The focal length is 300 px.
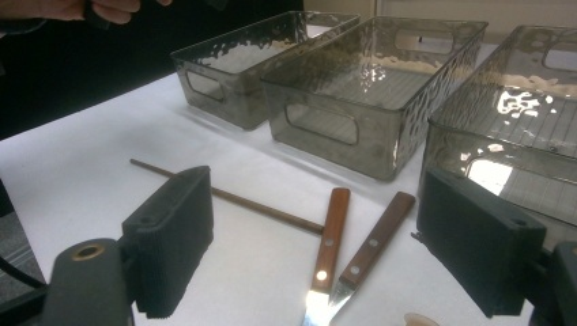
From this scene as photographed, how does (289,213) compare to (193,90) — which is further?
(193,90)

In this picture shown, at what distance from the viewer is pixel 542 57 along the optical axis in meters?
0.347

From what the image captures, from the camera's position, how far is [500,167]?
0.664ft

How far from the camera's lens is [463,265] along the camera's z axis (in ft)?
0.255

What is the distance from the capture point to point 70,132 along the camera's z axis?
16.80 inches

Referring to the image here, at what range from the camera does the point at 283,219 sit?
0.829 feet

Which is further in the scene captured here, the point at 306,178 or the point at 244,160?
the point at 244,160

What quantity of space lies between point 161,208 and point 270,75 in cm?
26.8

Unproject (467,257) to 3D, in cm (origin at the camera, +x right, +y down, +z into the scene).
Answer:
(4.6, 2.4, 7.6)

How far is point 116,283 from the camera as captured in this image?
0.052 metres

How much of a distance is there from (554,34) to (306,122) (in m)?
0.298

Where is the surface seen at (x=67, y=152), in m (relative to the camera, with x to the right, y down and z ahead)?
(-0.288, -0.013, 0.383)

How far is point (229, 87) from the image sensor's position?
13.58 inches

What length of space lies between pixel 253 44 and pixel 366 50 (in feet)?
0.629

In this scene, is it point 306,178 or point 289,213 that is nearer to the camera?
point 289,213

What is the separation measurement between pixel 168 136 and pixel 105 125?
121 mm

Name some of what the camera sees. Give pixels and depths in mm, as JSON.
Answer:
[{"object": "stick", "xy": [233, 200], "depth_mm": 278}, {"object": "handles", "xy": [330, 235], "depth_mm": 222}]

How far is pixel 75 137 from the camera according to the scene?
413 millimetres
